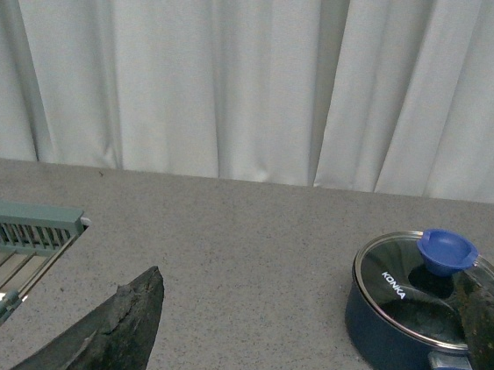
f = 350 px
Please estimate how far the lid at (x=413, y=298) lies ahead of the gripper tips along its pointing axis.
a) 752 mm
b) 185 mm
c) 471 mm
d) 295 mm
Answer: b
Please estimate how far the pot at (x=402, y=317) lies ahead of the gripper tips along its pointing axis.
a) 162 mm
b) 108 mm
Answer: a
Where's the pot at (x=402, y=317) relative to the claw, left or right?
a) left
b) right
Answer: b
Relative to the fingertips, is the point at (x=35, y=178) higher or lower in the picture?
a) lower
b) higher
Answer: b
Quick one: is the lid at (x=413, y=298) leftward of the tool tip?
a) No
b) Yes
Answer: a
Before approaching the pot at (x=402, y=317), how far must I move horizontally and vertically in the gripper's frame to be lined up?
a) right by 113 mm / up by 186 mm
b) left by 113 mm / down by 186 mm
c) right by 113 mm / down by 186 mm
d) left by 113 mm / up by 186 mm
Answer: c
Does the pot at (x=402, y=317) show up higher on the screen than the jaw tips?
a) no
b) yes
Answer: a
